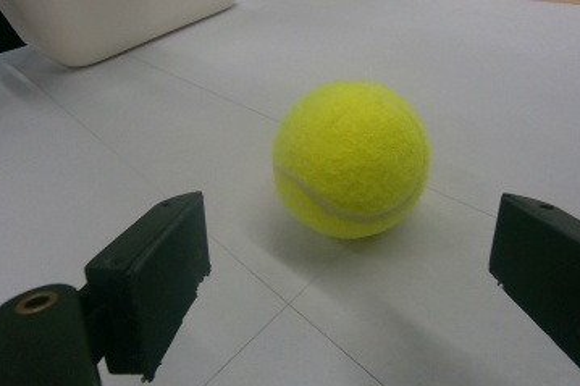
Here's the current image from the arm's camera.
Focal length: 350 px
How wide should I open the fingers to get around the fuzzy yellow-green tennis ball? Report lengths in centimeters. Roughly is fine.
6
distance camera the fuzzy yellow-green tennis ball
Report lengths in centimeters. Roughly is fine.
12
